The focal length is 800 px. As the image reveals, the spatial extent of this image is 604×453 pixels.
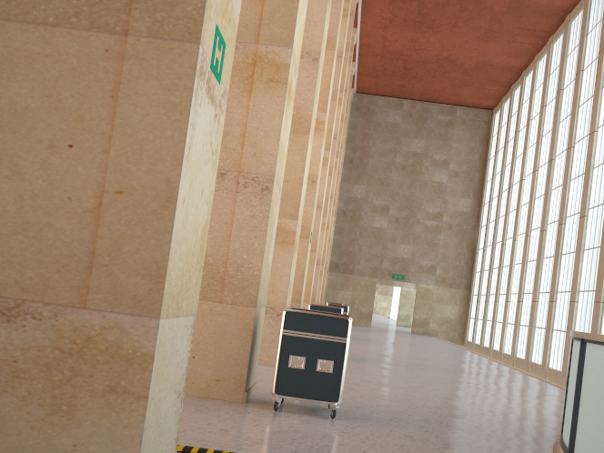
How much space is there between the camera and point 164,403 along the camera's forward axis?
6.43 metres

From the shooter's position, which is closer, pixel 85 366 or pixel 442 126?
pixel 85 366

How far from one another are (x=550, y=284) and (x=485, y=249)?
18.5m

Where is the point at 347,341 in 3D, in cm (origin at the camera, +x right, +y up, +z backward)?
(67, -171, -1190)

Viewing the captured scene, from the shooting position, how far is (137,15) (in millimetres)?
6126

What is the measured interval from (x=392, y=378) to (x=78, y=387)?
576 inches

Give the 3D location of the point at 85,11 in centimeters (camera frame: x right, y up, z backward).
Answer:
(-163, 162, -618)

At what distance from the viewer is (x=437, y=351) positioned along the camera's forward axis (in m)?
36.7

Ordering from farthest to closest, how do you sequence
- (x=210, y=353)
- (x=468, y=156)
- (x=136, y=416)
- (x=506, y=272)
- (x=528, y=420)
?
1. (x=468, y=156)
2. (x=506, y=272)
3. (x=528, y=420)
4. (x=210, y=353)
5. (x=136, y=416)

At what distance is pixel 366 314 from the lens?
195 feet

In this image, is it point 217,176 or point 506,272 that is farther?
point 506,272

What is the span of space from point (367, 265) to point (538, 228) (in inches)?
801

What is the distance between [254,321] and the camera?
1245cm

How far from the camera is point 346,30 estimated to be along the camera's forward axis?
33093mm

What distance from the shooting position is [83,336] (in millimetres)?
5927

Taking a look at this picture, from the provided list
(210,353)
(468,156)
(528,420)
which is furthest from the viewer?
(468,156)

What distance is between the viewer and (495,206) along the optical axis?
54174 mm

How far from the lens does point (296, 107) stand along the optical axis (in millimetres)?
19448

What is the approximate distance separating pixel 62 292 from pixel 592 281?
2777 centimetres

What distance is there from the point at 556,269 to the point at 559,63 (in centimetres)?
1175

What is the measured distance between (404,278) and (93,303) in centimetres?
5435

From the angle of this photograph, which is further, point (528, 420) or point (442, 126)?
point (442, 126)

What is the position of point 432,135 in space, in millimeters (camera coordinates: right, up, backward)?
(9800, 6845, -60296)
